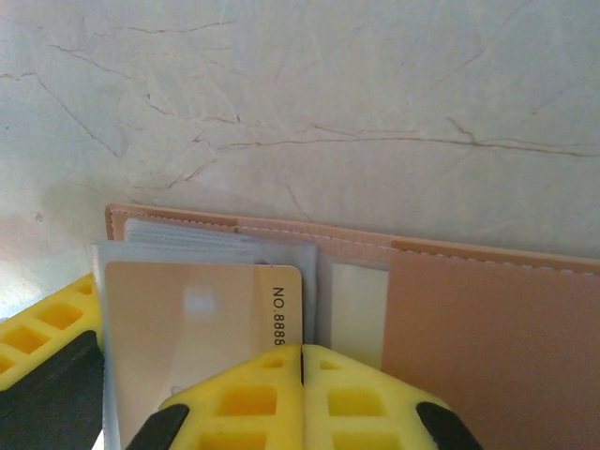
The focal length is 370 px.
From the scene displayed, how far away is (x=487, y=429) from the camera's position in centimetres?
8.1

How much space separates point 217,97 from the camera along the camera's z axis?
0.10m

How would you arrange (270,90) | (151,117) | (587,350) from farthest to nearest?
1. (151,117)
2. (270,90)
3. (587,350)

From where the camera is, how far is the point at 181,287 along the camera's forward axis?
0.10m

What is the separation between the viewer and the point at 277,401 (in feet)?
0.22

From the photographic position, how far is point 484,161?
75 mm

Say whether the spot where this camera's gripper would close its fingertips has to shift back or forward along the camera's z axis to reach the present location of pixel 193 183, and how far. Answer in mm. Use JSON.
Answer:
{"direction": "forward", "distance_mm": 21}

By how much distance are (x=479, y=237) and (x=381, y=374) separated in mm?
35

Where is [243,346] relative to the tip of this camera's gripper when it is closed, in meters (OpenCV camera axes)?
(-0.016, -0.002, 0.009)

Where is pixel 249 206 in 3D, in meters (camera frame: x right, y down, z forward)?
(-0.013, -0.006, 0.105)

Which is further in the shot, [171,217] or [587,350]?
[171,217]

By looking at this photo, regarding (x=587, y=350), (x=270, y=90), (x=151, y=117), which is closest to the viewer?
(x=587, y=350)

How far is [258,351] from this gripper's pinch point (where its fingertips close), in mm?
14

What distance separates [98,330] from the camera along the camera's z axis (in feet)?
0.36

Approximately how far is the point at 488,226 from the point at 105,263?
0.10 metres

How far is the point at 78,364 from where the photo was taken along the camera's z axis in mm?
100

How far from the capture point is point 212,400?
0.07 metres

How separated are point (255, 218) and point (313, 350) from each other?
40mm

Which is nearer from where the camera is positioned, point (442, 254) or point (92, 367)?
point (442, 254)

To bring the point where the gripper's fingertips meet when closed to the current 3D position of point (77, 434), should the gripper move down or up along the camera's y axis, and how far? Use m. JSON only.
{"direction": "down", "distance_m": 0.026}

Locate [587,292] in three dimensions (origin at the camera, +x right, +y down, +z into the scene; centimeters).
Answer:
(5.5, 1.3, 6.9)

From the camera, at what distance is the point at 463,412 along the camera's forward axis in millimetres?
84

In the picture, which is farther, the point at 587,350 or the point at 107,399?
the point at 107,399

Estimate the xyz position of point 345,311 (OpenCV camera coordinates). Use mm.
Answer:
(13, 22, 95)

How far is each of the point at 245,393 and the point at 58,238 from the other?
0.418 feet

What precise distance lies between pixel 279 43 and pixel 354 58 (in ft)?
0.07
